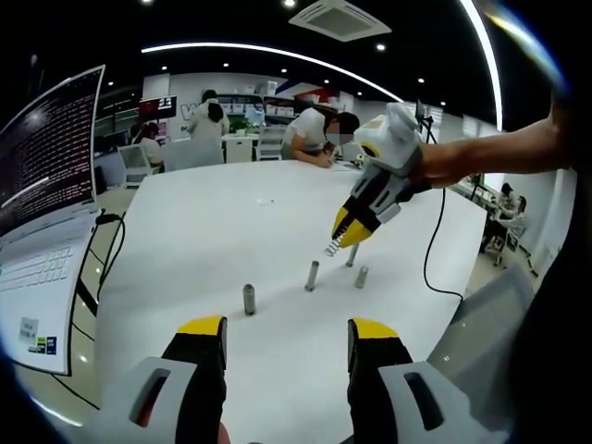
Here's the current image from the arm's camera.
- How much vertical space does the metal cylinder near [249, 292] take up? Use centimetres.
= 5.6
